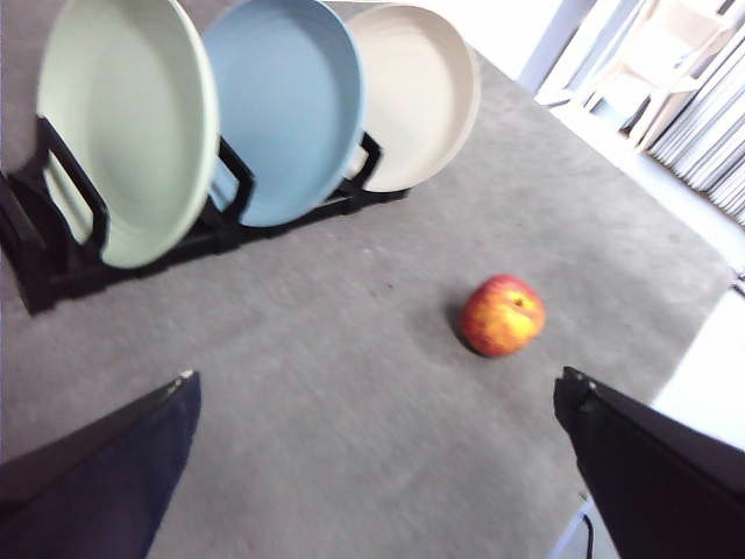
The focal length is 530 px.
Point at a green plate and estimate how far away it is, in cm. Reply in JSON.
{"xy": [127, 121], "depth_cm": 40.4}
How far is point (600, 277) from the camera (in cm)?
68.3
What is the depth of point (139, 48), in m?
0.388
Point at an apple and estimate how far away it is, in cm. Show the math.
Pixel: (504, 316)
Endpoints: (471, 347), (530, 288)
Span in pixels = √((530 − 471)² + (347 − 288)²) = 83 px
True span ≈ 7.9 cm
Distance = focal length × true span / span in pixels = 530 × 7.9 / 83 = 50.4 cm
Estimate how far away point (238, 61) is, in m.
0.494
